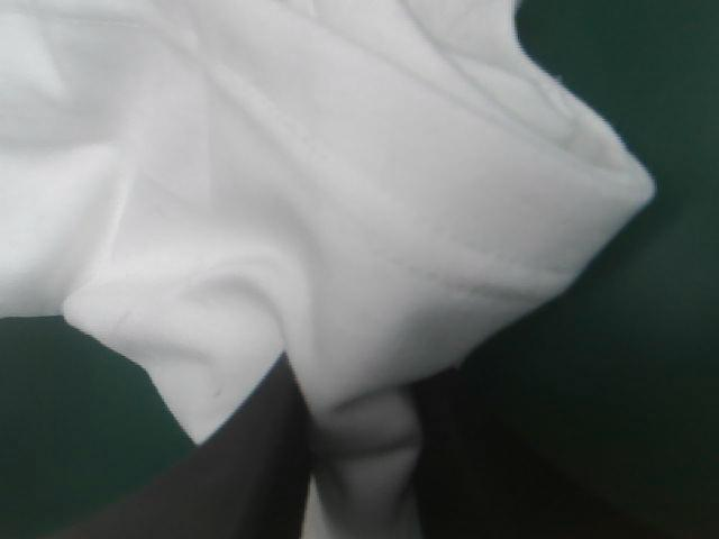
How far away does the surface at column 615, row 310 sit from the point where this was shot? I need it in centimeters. 9.9 centimeters
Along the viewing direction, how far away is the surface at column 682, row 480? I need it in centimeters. 9.4 centimeters
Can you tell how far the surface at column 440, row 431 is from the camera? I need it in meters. 0.086 meters
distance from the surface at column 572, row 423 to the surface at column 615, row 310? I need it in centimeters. 2.4 centimeters
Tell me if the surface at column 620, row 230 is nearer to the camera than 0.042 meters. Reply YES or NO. NO
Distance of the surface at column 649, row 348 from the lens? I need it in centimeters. 9.6 centimeters
